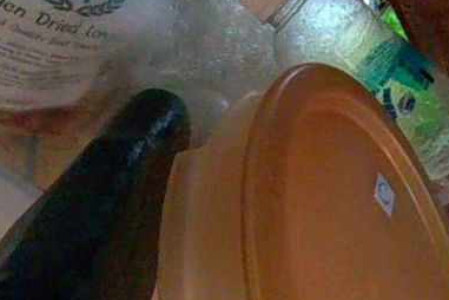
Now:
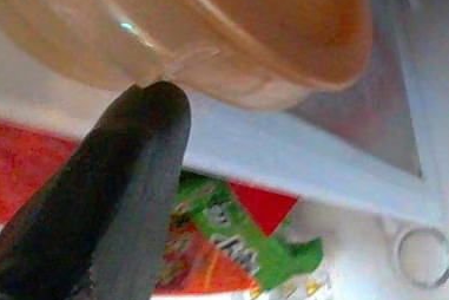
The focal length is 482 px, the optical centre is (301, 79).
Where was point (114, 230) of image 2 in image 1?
on the gripper
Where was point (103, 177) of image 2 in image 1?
on the gripper
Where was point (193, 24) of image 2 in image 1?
out of view
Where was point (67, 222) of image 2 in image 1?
on the gripper
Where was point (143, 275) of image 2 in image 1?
on the gripper
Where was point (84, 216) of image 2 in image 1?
on the gripper
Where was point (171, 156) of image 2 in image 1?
on the gripper
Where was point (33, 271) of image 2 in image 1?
on the gripper
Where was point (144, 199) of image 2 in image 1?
on the gripper
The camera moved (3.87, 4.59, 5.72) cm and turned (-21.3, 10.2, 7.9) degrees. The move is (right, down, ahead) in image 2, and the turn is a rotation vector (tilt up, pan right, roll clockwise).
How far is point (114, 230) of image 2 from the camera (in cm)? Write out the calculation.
Same point in image 1: it moves with the camera, so can't triangulate
Depth by eye ≈ 6.3 cm
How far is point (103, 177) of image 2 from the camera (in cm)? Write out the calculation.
Same point in image 1: it moves with the camera, so can't triangulate
Depth by eye ≈ 6.6 cm
